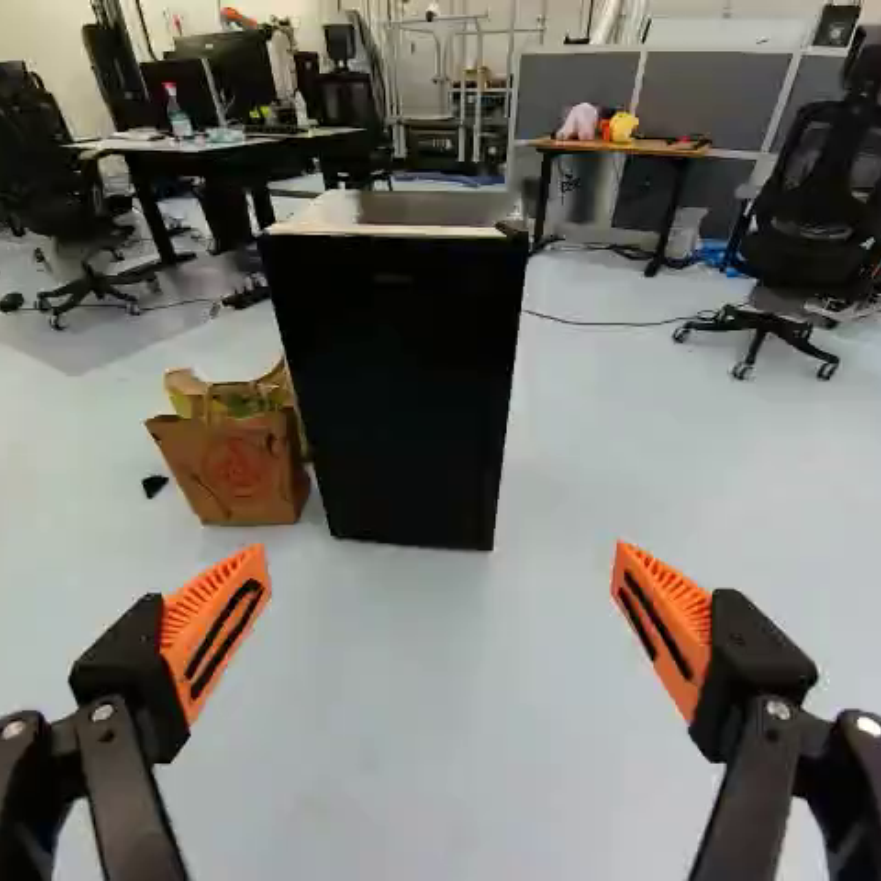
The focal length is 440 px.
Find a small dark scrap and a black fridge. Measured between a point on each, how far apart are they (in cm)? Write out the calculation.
Small dark scrap: pixel (156, 487), depth: about 135.5 cm
Black fridge: pixel (397, 386), depth: about 86.1 cm
Gap in the image plane: about 82.9 cm
Depth gap = 135.5 - 86.1 = 49.4 cm
Straight-line distance = sqrt(gap in the image plane^2 + depth gap^2) = sqrt(82.9^2 + 49.4^2) = 96.5 cm
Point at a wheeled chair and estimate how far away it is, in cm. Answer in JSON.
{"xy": [24, 175], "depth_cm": 171.3}
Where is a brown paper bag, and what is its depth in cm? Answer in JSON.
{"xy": [226, 468], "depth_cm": 116.3}
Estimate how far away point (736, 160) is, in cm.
264.5
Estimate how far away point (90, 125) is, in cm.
504.2
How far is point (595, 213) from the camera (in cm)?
325.3
